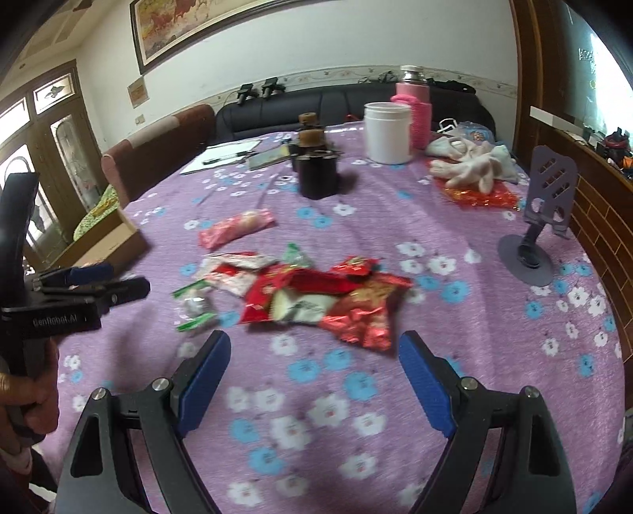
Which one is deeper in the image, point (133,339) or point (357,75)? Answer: The more distant is point (357,75).
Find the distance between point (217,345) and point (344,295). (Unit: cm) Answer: Roughly 11.2 centimetres.
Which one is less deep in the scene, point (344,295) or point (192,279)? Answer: Point (344,295) sits closer.
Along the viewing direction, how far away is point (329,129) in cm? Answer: The depth is 41.5 centimetres.
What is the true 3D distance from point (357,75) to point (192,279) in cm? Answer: I'd say 163.5 centimetres.
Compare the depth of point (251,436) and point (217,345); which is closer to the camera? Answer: point (217,345)
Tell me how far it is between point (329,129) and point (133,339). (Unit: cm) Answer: About 46.1 centimetres apart.
